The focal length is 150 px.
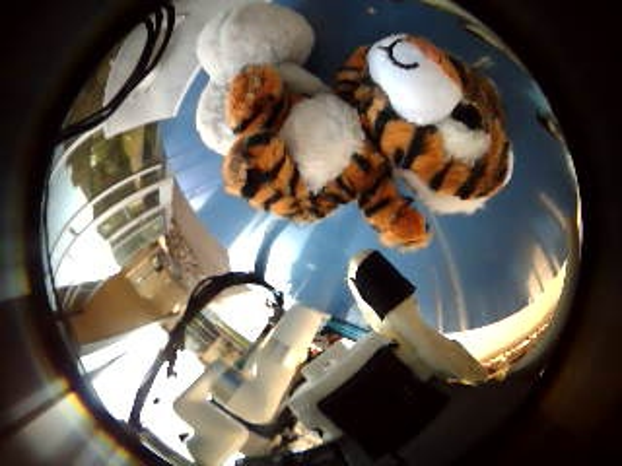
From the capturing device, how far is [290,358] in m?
0.254

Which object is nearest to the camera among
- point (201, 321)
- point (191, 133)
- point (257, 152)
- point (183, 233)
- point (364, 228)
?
point (257, 152)

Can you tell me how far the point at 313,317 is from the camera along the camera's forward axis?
334 mm

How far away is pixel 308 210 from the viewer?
8.1cm

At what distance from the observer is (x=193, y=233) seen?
2521mm

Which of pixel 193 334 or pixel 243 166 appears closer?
pixel 243 166

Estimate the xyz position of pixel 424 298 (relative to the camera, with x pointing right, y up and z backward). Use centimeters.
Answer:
(15.2, -9.0, -15.1)

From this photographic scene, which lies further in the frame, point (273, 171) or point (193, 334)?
point (193, 334)

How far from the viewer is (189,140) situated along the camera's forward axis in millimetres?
194

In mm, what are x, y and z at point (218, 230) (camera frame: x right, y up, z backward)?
(-201, -1, -296)

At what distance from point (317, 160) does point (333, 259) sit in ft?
0.466

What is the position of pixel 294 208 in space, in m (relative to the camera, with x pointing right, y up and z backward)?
(-0.008, 0.011, -0.079)

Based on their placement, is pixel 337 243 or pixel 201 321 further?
pixel 201 321

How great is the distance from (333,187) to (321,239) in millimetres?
113

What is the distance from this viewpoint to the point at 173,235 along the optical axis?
135.20 inches

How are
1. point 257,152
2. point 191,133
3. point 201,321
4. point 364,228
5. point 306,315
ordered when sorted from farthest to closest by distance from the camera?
point 201,321, point 306,315, point 191,133, point 364,228, point 257,152

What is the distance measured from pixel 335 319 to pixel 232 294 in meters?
3.212

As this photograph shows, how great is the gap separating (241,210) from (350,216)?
0.166 m

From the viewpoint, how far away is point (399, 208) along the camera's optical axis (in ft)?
0.203

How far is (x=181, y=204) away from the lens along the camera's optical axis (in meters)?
2.175

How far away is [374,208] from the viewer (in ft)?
0.225

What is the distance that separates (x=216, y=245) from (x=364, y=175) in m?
2.586

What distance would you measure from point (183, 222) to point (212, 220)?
3.395 metres
